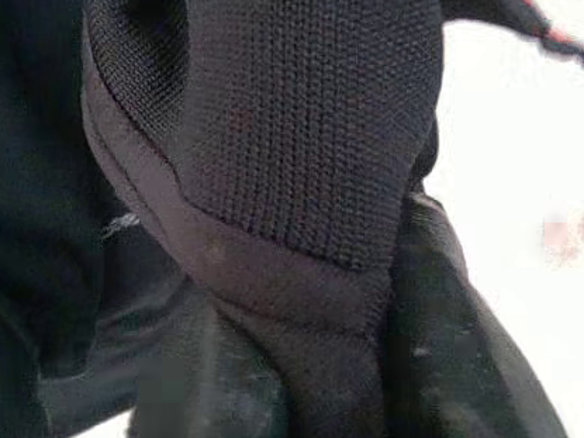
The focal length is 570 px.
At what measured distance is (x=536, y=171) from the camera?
2.582ft

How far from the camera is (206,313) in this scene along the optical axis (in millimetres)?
63

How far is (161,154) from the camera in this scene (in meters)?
0.073

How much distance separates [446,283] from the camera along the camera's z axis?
0.067 m

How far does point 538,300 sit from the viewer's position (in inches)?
28.56

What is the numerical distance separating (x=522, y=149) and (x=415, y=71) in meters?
0.808

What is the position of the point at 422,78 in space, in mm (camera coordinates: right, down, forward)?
(15, -16, 63)

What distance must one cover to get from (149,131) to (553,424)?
5.9 centimetres

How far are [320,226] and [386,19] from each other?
0.023m

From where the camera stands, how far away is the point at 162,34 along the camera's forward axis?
78 mm

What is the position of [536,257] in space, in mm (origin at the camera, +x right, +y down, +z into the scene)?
(319, 50, 745)

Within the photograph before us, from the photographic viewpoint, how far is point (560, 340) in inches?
27.63

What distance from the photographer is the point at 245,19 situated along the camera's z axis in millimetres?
58

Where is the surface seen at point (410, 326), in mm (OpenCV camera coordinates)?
(13, 11, 61)

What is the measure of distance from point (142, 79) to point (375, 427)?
54 millimetres

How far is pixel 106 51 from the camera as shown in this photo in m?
0.079

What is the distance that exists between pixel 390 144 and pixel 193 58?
0.025 meters
